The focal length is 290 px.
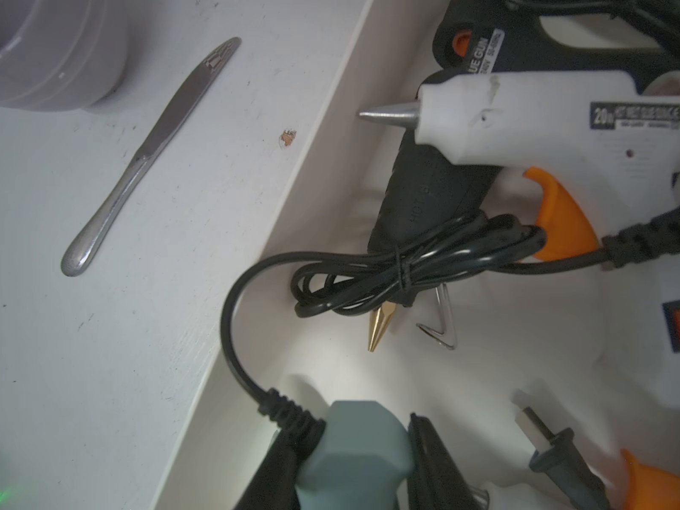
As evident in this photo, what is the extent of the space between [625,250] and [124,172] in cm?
26.2

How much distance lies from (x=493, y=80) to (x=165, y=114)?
7.55 inches

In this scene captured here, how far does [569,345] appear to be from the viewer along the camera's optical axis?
14.5 cm

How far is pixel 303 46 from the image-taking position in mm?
177

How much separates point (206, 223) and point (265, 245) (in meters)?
0.093

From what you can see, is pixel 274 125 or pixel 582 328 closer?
pixel 582 328

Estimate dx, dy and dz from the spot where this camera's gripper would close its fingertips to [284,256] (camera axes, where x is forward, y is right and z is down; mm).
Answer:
(13, -22, -53)

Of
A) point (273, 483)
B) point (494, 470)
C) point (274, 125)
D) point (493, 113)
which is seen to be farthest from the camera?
point (274, 125)

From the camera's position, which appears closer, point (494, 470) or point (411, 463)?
point (411, 463)

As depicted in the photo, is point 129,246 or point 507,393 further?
point 129,246

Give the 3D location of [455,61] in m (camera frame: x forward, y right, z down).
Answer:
(0.134, 0.052, -0.082)

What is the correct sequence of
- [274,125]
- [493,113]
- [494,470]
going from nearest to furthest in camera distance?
[493,113] < [494,470] < [274,125]

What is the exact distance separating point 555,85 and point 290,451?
0.444ft

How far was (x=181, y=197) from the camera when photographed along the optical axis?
18.2 cm

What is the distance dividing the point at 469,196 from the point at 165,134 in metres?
0.189

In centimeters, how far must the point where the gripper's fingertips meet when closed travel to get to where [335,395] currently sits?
6.8

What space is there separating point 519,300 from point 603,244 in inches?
2.09

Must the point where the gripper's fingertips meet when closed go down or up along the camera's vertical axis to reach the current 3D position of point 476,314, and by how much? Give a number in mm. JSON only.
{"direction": "up", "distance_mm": 24}

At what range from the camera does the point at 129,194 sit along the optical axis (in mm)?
189

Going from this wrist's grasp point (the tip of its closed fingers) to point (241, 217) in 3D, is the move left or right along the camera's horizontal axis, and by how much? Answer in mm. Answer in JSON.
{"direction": "left", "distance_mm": 62}

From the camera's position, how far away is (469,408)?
148 mm

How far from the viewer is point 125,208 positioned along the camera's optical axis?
18.9cm

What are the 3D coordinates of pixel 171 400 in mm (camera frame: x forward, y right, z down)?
(177, -109, 88)

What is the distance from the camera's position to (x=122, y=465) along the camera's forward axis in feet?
0.587

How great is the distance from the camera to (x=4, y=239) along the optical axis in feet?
0.671

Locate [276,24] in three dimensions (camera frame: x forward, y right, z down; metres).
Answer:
(0.180, -0.040, -0.135)

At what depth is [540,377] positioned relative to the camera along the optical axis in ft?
0.477
